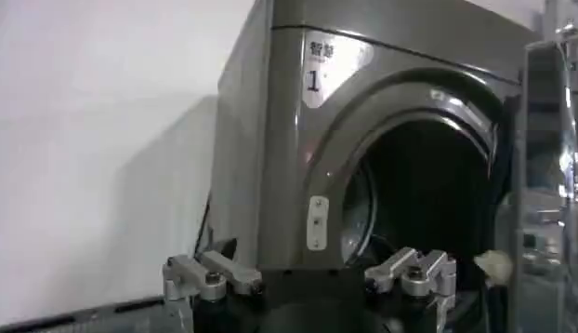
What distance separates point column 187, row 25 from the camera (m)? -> 0.933
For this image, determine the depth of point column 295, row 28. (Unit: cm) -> 45.9
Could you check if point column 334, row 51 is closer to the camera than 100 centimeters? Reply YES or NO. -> YES
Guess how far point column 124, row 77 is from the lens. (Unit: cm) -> 85.5
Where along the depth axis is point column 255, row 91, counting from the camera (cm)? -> 50.4
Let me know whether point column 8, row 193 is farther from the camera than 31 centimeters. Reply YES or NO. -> YES
